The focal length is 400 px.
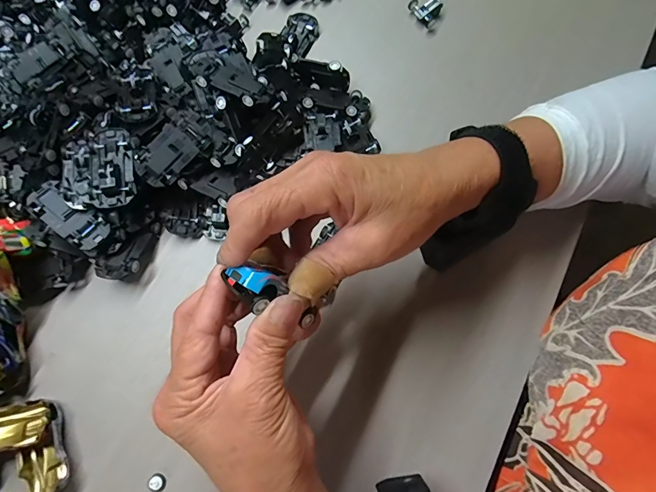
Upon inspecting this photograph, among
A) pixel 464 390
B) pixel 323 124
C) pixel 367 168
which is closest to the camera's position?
pixel 367 168

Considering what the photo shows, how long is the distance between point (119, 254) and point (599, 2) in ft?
2.024

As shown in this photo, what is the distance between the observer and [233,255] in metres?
0.191

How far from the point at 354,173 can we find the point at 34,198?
0.837 feet

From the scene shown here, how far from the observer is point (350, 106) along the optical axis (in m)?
0.340

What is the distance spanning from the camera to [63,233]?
29.0cm

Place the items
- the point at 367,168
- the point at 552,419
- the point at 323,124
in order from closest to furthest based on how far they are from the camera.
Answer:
the point at 367,168, the point at 552,419, the point at 323,124

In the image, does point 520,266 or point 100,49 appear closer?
point 520,266

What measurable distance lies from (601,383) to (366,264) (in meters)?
0.136

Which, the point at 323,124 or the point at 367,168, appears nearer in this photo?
the point at 367,168

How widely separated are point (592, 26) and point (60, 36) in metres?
0.619

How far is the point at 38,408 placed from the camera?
0.286m

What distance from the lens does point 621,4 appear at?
1.573 ft

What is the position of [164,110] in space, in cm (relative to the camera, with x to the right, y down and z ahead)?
(-13.5, -11.1, 32.4)

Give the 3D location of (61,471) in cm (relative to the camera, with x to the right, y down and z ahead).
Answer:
(-18.1, 15.3, 27.4)

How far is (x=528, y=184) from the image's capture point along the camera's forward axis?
237mm

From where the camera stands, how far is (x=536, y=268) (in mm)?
318

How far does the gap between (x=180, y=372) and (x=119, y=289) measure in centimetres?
15.7

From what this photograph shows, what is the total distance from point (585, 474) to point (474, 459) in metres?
0.091

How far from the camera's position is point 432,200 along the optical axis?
20.1cm

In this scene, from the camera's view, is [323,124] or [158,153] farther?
[323,124]

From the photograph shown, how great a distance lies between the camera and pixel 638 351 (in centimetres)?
20.4

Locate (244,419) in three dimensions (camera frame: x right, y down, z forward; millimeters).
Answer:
(-39, 80, 187)
